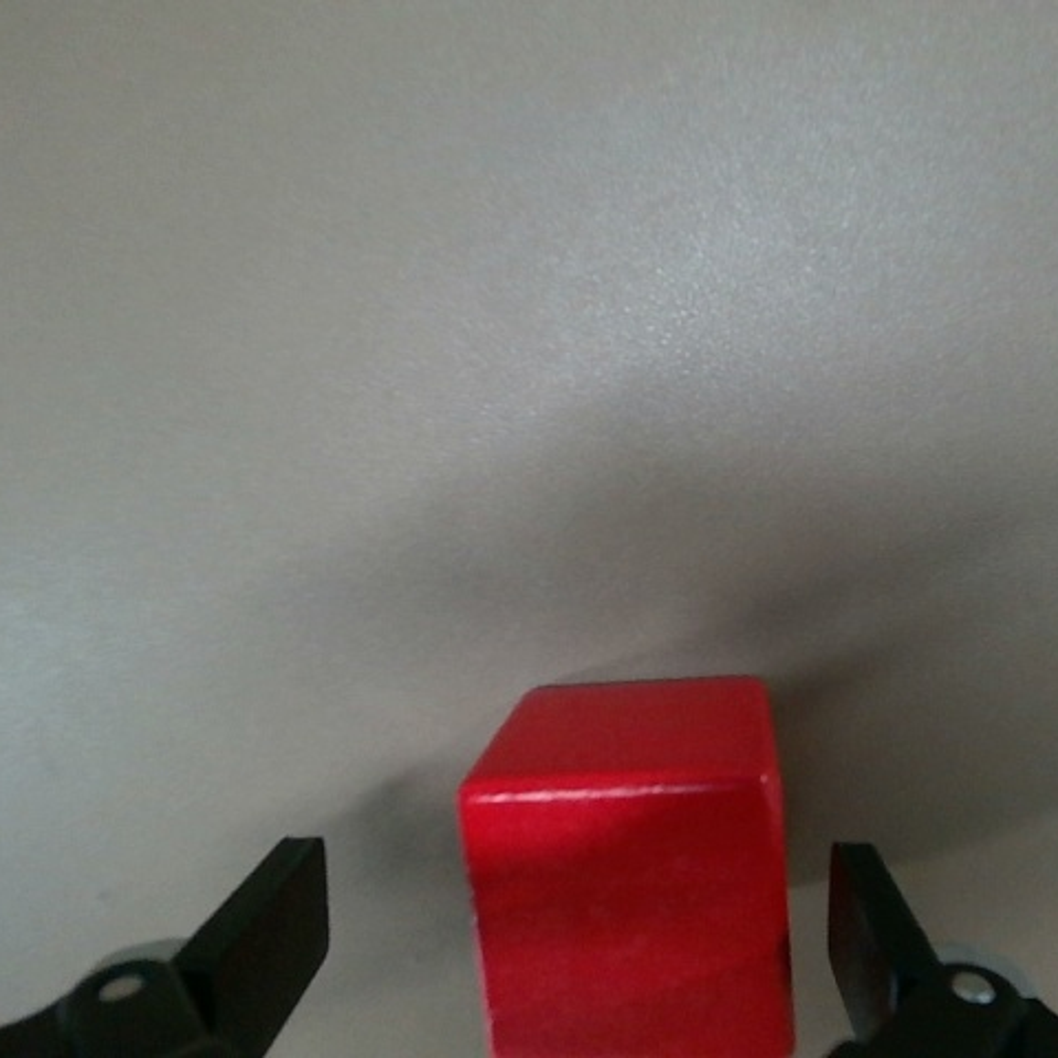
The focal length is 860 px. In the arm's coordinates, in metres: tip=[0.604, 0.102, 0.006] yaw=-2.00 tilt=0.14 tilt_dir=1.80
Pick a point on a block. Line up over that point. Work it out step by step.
Block: pixel (629, 862)
Where the gripper would land: (581, 861)
Gap right in the picture ≈ 0.014 m
Gap up in the picture ≈ 0.021 m
Picture right, in the arm's axes = (cos(yaw), sin(yaw)) = (cos(-2.00), sin(-2.00)) = (-0.416, -0.909)
Picture up, in the arm's axes = (-sin(yaw), cos(yaw)) = (0.909, -0.416)
Move = gap right × picture right + gap up × picture up = 0.014 × (-0.416, -0.909) + 0.021 × (0.909, -0.416) = (0.013, -0.021) m
New position = tip + move = (0.604, 0.102) + (0.013, -0.021) = (0.617, 0.081) m
Distance to move = √(0.013² + (-0.021)²) = 0.025 m
Lined up already (within 0.02 m)? 0.025 ≥ 0.02, so no
